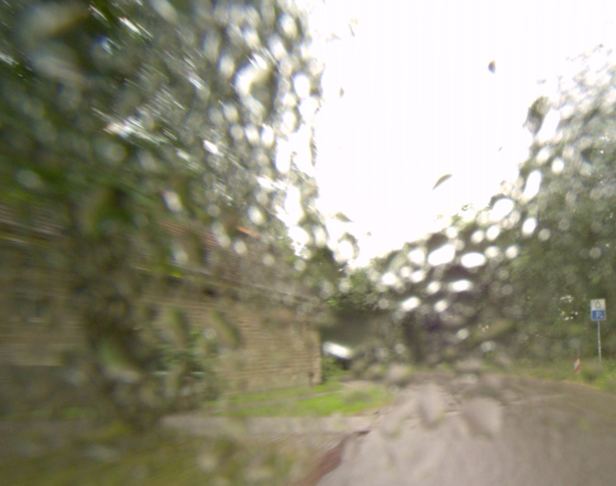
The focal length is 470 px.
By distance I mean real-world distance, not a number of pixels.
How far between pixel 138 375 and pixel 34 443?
3942 millimetres

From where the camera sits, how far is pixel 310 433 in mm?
10413

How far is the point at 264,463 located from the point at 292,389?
54.7ft

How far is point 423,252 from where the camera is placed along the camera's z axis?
4221 cm

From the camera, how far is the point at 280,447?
868 centimetres

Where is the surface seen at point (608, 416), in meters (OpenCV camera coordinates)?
(7.21, 3.98, 9.48)

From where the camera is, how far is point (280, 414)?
1366cm

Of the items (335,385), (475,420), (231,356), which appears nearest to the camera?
(475,420)

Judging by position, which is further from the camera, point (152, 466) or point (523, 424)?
point (523, 424)

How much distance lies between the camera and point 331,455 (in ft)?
25.9

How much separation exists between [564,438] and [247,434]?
266 inches

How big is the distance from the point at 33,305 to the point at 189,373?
178 inches

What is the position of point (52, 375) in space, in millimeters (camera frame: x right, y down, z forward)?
(-5962, 3353, 13122)

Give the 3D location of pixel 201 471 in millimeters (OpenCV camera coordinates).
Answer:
(-1365, 2920, 6155)

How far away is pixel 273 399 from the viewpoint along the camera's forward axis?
1812 cm

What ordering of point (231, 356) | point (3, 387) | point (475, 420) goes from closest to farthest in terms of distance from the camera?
point (475, 420)
point (3, 387)
point (231, 356)

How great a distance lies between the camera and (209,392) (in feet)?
56.9

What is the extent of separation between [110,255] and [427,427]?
7.06m

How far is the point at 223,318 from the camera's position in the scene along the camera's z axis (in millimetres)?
20923

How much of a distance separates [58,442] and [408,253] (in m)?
36.2

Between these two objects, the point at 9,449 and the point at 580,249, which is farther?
the point at 580,249

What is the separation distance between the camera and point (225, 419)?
12.2m

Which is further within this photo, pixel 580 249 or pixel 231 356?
pixel 580 249
